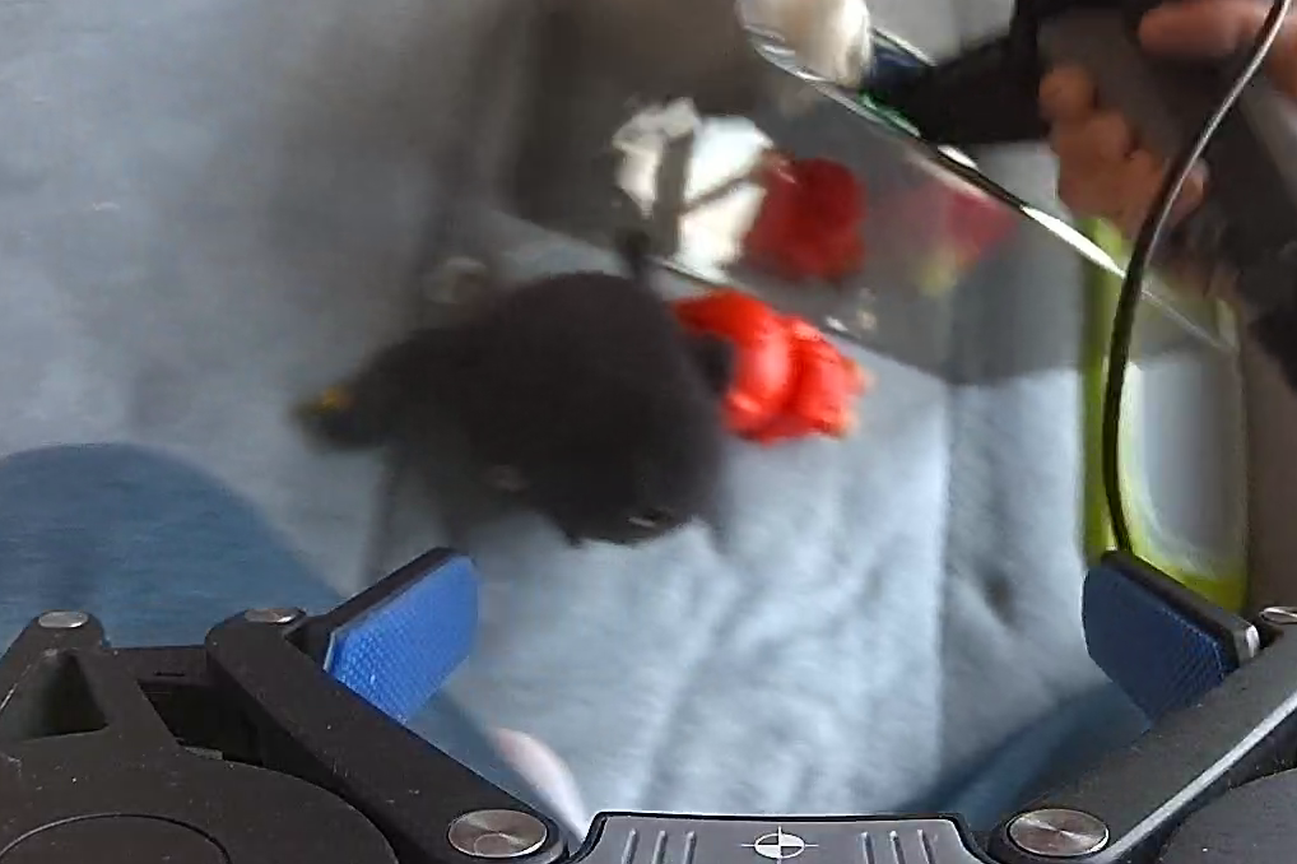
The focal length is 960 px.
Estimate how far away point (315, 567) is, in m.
0.28
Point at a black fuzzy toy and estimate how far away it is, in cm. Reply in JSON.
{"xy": [571, 404], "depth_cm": 30.1}
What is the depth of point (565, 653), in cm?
34.4
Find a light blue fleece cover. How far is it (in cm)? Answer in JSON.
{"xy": [136, 59], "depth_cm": 26.6}
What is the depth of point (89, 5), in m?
0.26
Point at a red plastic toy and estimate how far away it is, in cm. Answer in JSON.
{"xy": [775, 363], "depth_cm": 37.2}
